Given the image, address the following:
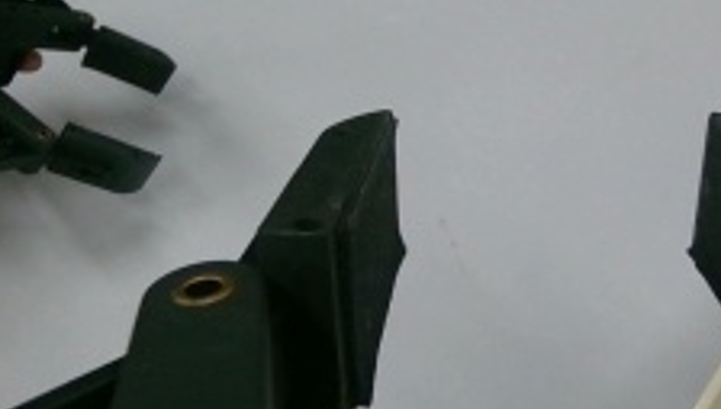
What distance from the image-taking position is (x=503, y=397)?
0.830 ft

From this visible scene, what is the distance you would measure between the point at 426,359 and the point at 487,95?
0.150 metres

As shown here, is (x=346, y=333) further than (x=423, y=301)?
No

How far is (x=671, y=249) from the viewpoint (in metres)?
0.274

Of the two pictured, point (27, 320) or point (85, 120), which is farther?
point (85, 120)

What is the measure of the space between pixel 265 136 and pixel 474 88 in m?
0.111

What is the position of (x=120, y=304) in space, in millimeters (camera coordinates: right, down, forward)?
(-97, 40, 318)

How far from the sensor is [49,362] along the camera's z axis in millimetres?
306

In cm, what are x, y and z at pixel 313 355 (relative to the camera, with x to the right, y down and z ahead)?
(-0.4, 1.6, 7.8)

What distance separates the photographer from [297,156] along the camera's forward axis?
1.171 feet

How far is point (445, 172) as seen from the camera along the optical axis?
32.9cm

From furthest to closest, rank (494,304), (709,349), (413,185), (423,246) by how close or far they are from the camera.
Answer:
(413,185) → (423,246) → (494,304) → (709,349)

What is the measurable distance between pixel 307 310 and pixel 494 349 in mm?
201

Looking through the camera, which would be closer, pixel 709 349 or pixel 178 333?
pixel 178 333

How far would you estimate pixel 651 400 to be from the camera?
0.239 metres

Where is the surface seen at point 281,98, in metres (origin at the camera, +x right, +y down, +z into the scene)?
(-0.041, -0.058, 0.390)

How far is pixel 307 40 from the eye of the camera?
1.387 ft

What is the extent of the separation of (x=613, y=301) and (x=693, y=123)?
109 mm

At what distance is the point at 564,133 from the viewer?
0.329 meters

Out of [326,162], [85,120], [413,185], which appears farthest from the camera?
[85,120]

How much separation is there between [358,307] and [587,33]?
33.8cm

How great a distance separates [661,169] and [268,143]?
7.65 inches

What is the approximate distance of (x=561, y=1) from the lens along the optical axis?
0.398 metres
